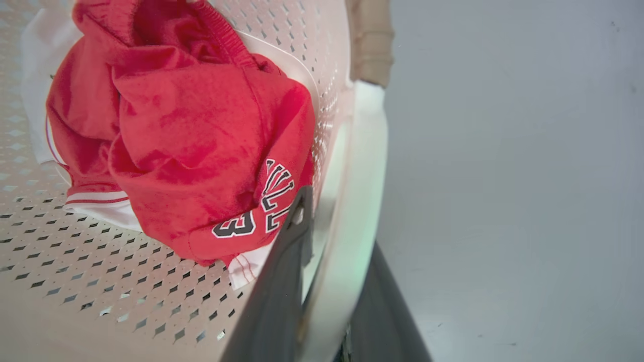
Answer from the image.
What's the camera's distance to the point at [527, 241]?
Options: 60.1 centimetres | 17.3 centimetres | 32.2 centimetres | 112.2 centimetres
32.2 centimetres
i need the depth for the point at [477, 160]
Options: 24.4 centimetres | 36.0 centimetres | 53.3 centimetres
36.0 centimetres
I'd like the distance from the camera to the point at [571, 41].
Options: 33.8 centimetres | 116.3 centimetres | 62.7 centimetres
33.8 centimetres
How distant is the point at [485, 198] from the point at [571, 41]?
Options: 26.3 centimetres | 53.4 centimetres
26.3 centimetres
